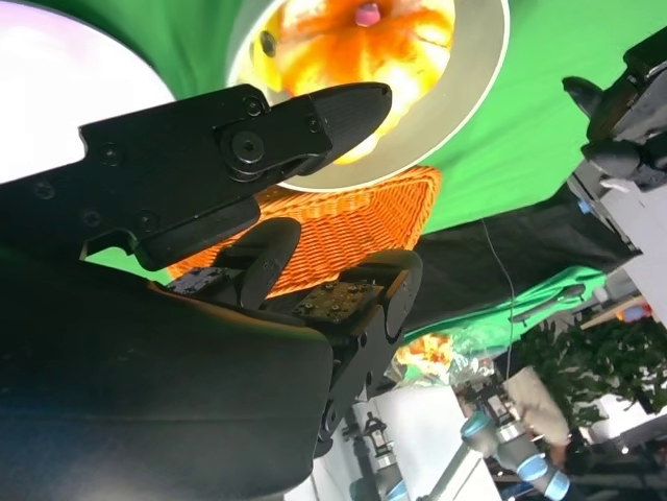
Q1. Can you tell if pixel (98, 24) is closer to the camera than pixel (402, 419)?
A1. yes

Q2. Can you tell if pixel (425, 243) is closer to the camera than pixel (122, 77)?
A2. no

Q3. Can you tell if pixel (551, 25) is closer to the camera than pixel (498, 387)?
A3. yes

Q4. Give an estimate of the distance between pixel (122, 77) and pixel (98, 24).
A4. about 36 millimeters

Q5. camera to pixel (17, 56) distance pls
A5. about 258 millimeters

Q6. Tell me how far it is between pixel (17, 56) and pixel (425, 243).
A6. about 881 millimeters

